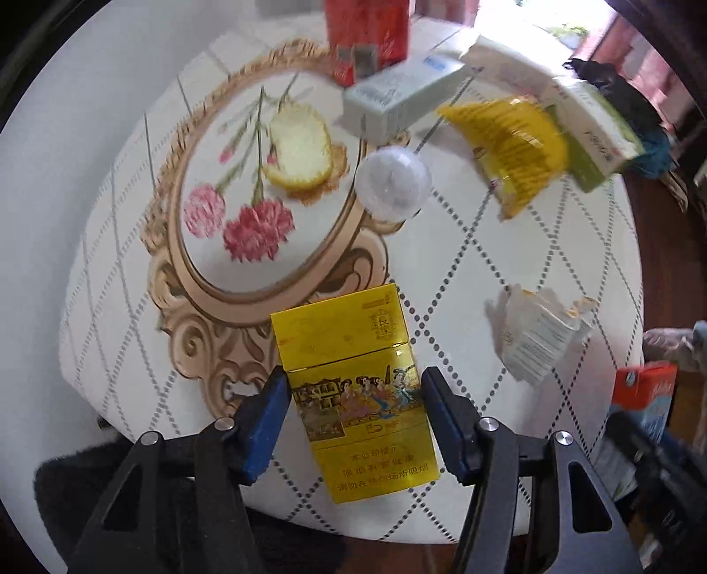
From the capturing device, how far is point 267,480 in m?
0.138

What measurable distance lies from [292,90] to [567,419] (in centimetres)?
36.1

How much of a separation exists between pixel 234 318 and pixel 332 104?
0.630ft

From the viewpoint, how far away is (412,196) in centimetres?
15.3

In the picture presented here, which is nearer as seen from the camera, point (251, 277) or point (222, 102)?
point (251, 277)

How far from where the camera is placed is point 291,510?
5.24 inches

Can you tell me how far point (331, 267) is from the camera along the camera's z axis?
163mm

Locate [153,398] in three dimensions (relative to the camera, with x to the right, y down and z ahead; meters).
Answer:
(-0.149, 0.072, 0.150)

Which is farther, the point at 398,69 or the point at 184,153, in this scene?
the point at 184,153

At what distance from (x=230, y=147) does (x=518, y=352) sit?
10.53 inches

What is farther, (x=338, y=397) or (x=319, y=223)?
(x=319, y=223)

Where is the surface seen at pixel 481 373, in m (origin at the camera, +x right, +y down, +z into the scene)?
(0.075, 0.043, 0.146)

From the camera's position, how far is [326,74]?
0.201 meters

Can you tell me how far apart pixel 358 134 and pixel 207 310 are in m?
0.167

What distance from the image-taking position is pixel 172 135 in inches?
7.87

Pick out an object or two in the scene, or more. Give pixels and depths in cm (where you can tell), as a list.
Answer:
- red can [366, 35]
- round white table [110, 264]
- clear plastic lid [393, 183]
- yellow cigarette pack [353, 389]: 11.6 cm
- yellow packet [512, 146]: 13.5 cm
- white box [397, 97]: 15.1 cm

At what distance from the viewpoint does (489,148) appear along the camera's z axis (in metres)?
0.143

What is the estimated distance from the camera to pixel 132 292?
0.166 metres
